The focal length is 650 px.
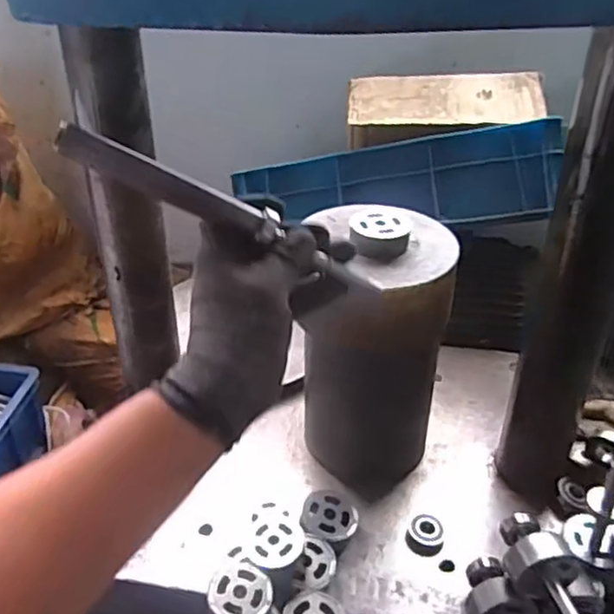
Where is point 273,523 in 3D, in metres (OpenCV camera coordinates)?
(-0.032, 0.194, 0.601)

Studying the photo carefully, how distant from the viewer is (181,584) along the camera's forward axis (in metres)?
0.599

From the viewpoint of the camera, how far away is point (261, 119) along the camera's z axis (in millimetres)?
1138

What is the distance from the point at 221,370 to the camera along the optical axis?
384 mm

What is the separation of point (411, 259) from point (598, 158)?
16.3 cm

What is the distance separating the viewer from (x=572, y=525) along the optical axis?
2.086 ft

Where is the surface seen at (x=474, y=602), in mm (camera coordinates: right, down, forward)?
(132, 235, 555)

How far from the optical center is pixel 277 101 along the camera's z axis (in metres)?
1.125

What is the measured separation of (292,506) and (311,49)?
30.18 inches

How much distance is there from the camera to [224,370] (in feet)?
1.260

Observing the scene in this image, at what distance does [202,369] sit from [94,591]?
0.134 metres

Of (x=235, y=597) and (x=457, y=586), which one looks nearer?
(x=235, y=597)

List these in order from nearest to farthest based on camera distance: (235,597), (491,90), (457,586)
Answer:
(235,597) < (457,586) < (491,90)

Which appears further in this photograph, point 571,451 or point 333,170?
point 333,170

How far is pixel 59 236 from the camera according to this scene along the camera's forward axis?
1.211 m

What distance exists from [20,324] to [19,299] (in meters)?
0.055

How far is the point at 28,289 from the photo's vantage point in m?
1.231

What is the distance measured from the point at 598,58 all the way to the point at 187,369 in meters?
0.354

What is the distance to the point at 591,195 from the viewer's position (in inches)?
20.20

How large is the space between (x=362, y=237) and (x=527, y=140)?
1.202ft

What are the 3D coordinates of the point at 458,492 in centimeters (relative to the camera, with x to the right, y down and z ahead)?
(15.2, 18.7, 69.6)

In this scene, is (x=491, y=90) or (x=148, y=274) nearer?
(x=148, y=274)

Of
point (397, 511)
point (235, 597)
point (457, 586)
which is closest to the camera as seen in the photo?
point (235, 597)
